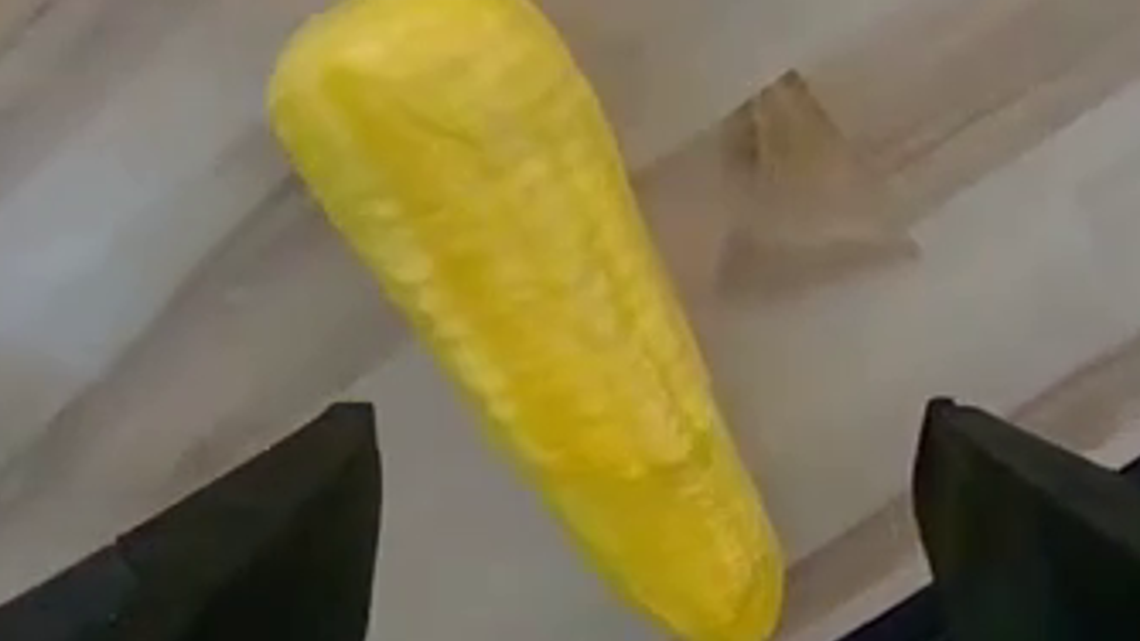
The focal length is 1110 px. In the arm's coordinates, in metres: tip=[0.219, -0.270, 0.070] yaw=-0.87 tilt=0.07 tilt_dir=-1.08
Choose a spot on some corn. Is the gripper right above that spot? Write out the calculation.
Corn: at (527, 298)
Going straight down, the gripper lands at: (609, 296)
Offset right in the image: about -0.011 m
Offset up in the image: about 0.001 m
Image right, in the arm's axes = (cos(yaw), sin(yaw)) = (cos(-0.87), sin(-0.87)) = (0.645, -0.764)
Image up, in the arm's axes = (-sin(yaw), cos(yaw)) = (0.764, 0.645)
Move = offset right * image right + offset up * image up = -0.011 * (0.645, -0.764) + 0.001 * (0.764, 0.645) = (-0.006, 0.009) m
Goal = tip + move = (0.219, -0.270) + (-0.006, 0.009) = (0.213, -0.261) m
Length of the move = sqrt((-0.006)^2 + 0.009^2) = 0.011 m
Lined up (within 0.02 m)? 0.011 < 0.02, so yes
